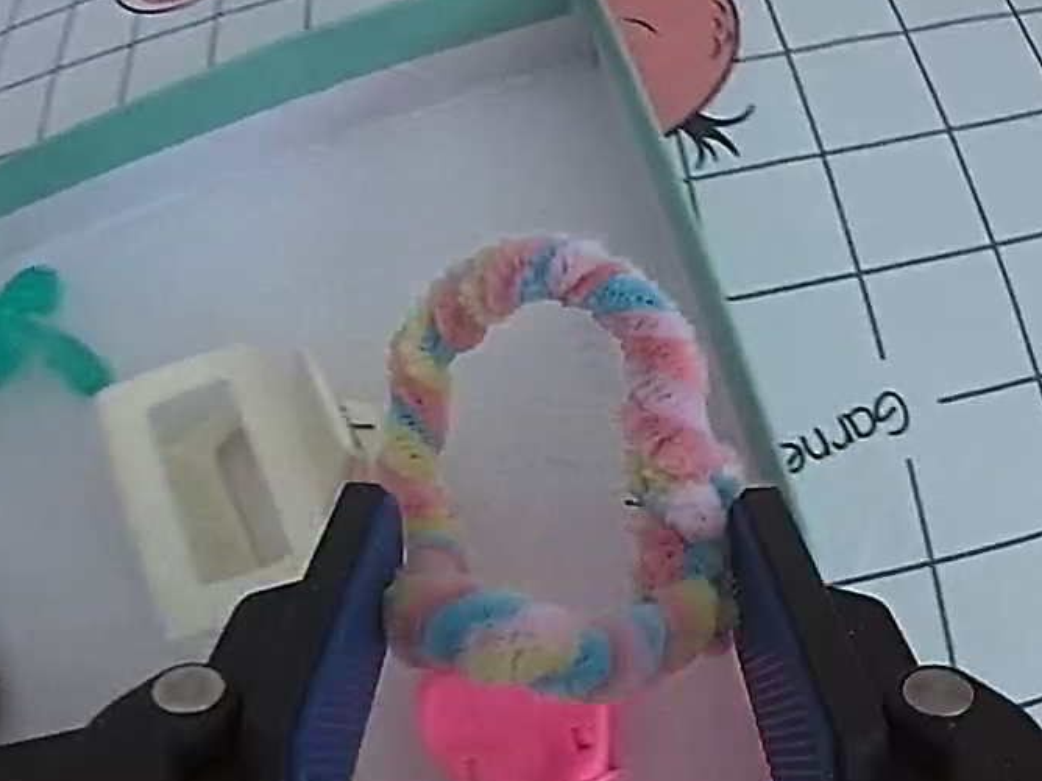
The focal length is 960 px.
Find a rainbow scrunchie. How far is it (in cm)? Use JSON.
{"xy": [442, 618], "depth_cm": 10.4}
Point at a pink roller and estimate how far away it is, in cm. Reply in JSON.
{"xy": [537, 766], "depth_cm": 12.1}
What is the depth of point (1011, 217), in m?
0.180
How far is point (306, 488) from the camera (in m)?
0.153
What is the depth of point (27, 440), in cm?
19.5
